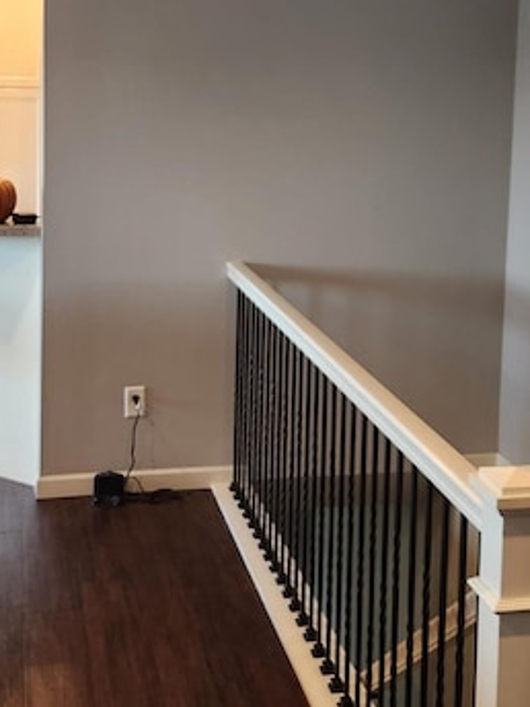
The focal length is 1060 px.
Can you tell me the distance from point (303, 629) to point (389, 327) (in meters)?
1.41

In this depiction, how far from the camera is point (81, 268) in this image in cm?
380

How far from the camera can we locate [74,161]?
3691 millimetres

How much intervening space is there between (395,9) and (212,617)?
2.21 m

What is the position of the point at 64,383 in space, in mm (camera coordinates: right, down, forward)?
(-718, 96, 3889)

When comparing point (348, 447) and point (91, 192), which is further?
point (91, 192)

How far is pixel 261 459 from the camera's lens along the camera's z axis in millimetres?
3750

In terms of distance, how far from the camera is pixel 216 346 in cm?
399

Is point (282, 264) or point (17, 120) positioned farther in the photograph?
point (17, 120)

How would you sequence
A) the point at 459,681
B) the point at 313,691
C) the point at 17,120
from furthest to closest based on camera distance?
the point at 17,120 > the point at 313,691 > the point at 459,681

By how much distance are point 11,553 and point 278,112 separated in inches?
69.3

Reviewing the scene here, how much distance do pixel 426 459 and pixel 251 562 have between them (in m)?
1.58

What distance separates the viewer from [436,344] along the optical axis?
418 cm

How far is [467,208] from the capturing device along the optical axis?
4082mm

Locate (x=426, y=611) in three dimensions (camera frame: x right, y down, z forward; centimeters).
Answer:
(34, 52, 234)

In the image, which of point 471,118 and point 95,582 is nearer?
point 95,582

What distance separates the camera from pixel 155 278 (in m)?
3.87

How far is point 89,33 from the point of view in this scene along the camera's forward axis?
3598 mm

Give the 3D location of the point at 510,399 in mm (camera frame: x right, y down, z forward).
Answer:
(957, 167, 4222)

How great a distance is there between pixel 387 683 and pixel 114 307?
168 cm

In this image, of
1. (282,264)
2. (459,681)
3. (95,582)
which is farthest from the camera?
(282,264)

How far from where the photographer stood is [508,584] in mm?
1718

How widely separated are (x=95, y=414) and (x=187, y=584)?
33.5 inches
